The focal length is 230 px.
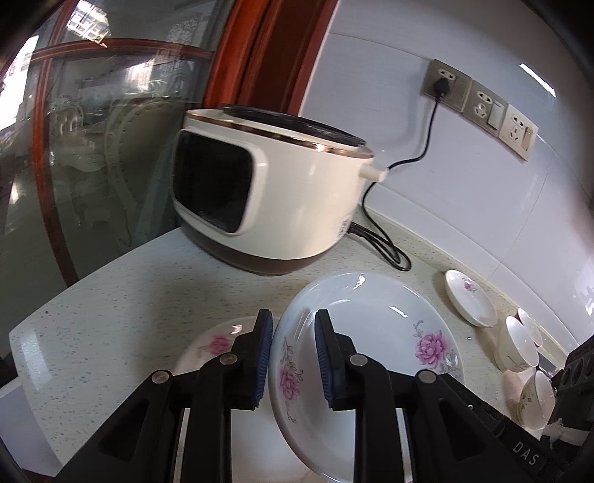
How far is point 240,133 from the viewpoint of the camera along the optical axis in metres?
0.164

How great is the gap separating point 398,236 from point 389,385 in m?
0.401

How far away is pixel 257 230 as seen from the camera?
8.10 inches

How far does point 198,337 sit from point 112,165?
526 mm

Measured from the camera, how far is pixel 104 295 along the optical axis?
17.1 cm

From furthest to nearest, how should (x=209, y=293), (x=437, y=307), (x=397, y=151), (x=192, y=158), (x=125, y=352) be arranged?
1. (x=397, y=151)
2. (x=437, y=307)
3. (x=209, y=293)
4. (x=192, y=158)
5. (x=125, y=352)

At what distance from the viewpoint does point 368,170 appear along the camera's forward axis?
0.725 ft

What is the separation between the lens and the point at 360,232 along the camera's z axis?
36.7 cm

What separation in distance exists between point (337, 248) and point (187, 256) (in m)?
0.220

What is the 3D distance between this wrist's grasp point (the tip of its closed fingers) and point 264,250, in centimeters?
10.0

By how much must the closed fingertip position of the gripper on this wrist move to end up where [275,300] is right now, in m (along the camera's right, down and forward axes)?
(-0.019, 0.014, 0.109)

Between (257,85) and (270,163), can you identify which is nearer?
(270,163)

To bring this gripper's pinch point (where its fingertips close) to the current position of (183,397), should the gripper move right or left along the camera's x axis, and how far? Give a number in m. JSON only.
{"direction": "left", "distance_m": 0.039}

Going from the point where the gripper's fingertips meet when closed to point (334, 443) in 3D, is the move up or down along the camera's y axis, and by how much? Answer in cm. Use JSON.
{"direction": "down", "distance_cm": 7.3}

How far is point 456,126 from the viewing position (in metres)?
0.282

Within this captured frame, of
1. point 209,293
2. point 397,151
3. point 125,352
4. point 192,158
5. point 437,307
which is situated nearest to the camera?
point 125,352

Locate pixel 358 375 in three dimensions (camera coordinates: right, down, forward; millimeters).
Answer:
(24, 44, 73)

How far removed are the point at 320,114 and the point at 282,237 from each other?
0.336 meters

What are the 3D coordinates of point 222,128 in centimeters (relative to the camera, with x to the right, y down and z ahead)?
(-6.2, -10.9, 16.8)

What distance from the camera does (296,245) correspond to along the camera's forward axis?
0.743 feet

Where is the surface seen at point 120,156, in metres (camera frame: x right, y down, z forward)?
(-0.428, -0.243, 0.400)

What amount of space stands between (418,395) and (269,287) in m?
0.205

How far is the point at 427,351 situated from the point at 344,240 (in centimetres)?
25.2

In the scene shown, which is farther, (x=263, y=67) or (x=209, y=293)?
(x=263, y=67)

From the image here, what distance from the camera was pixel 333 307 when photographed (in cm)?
15.0

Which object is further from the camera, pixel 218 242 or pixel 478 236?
pixel 478 236

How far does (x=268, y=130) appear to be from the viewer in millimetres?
162
